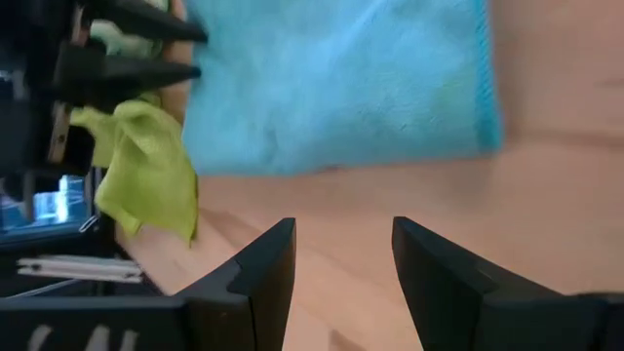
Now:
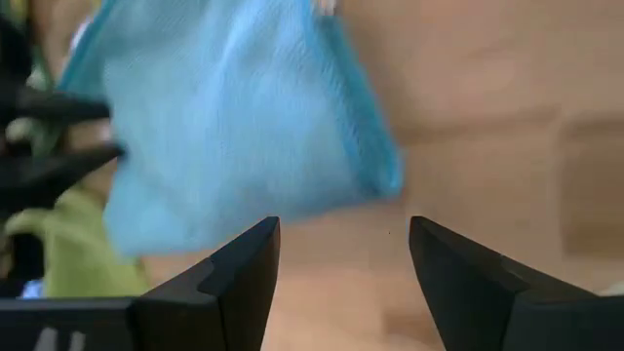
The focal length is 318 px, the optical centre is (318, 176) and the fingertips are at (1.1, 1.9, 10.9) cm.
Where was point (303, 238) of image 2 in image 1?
[386, 178]
